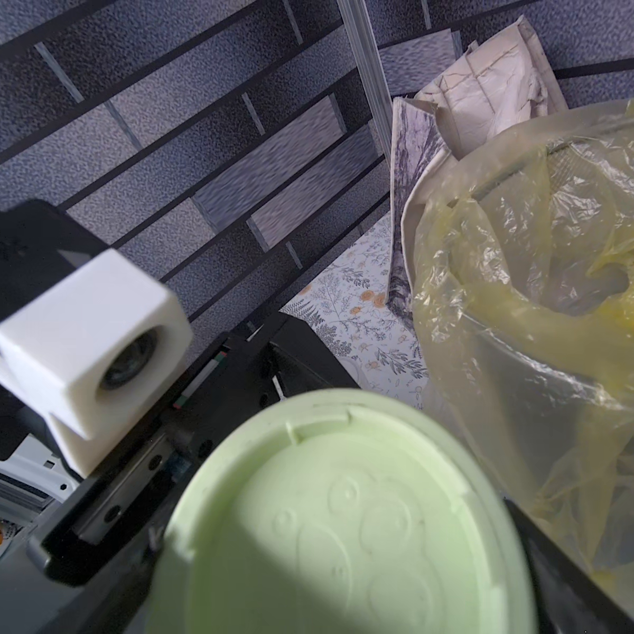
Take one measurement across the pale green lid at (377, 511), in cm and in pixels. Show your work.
Real size: about 7.5 cm
Edges: (174, 511), (505, 511)
Size in pixels = 505 - 174 = 331 px
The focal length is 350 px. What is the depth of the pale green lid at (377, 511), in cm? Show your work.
Distance = focal length * real size / size in pixels = 350 * 7.5 / 331 = 7.9 cm
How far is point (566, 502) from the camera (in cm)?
16.7
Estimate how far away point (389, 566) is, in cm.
7.8
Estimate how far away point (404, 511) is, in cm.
8.2
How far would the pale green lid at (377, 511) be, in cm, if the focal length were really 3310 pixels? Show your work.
Distance = focal length * real size / size in pixels = 3310 * 7.5 / 331 = 75.0 cm
